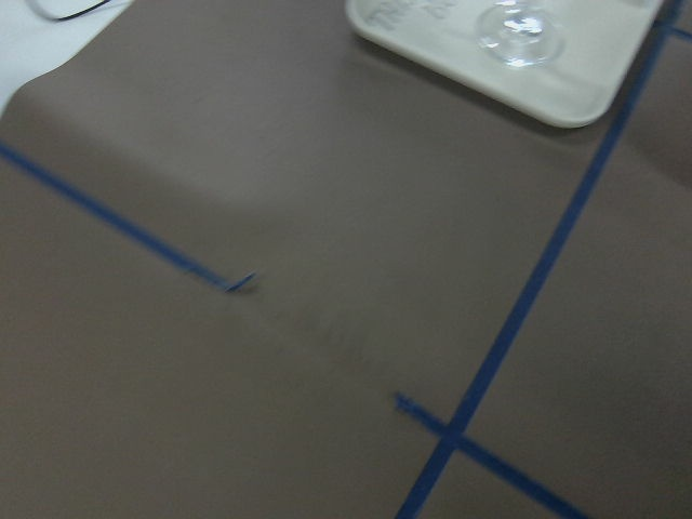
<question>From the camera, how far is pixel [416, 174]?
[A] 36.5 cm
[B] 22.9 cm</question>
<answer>A</answer>
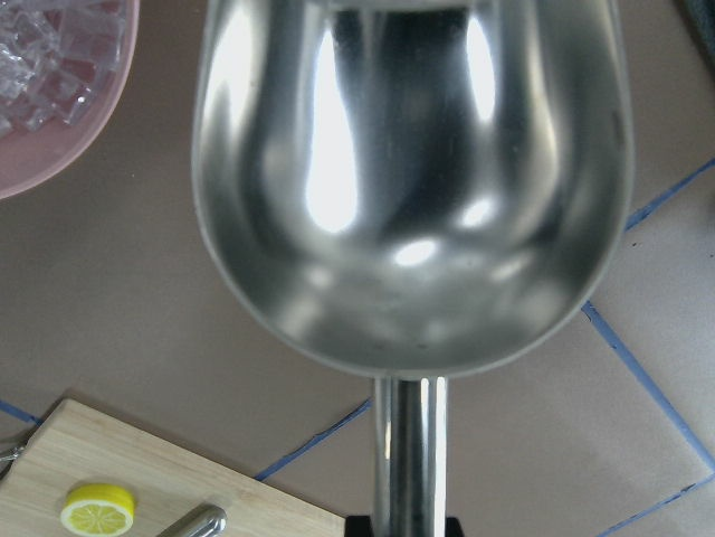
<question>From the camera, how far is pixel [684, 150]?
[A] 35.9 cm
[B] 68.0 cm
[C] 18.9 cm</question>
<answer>A</answer>
